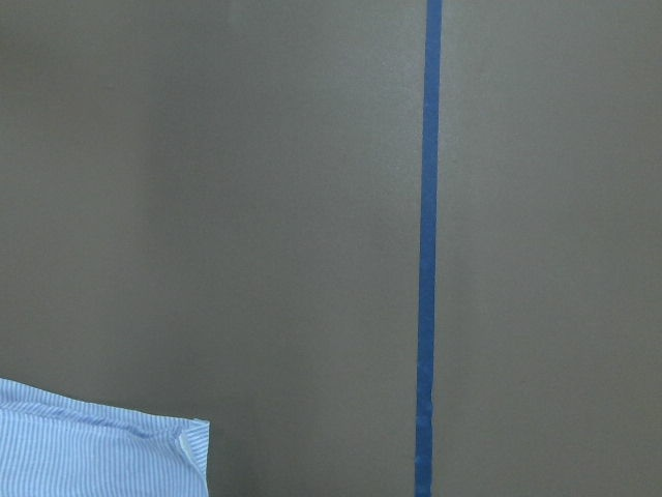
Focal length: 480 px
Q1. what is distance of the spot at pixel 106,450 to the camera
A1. Estimated at 281 mm.

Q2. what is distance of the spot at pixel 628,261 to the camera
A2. Estimated at 301 mm.

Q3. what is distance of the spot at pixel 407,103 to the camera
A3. Estimated at 319 mm.

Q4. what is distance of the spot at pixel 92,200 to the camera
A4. Estimated at 309 mm.

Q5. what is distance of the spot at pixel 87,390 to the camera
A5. Estimated at 290 mm.

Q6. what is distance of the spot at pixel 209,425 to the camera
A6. Estimated at 284 mm.

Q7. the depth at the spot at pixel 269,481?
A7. Roughly 281 mm from the viewpoint.

